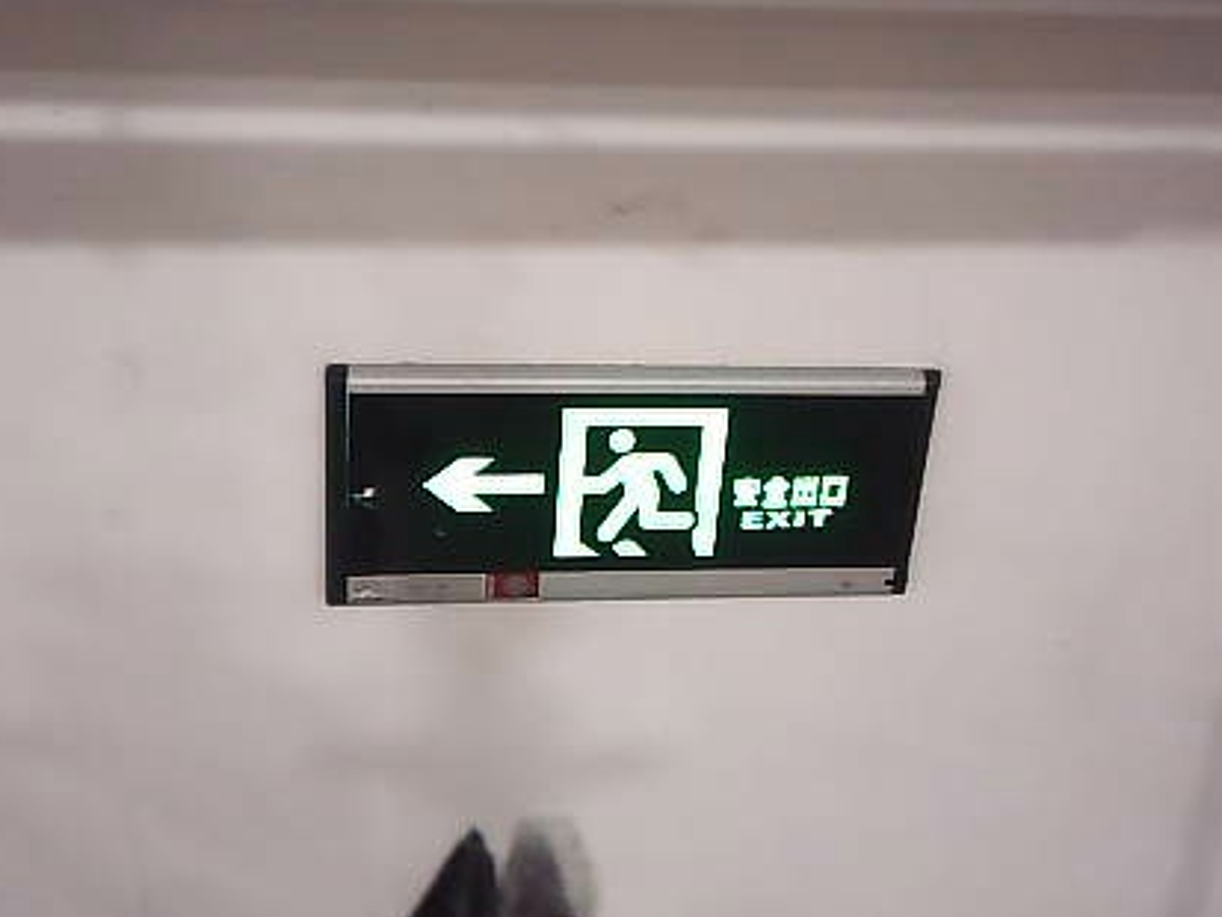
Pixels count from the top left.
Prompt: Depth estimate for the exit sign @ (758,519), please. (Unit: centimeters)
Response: approximately 85.0 cm

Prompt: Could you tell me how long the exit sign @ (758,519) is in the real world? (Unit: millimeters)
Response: approximately 365 mm

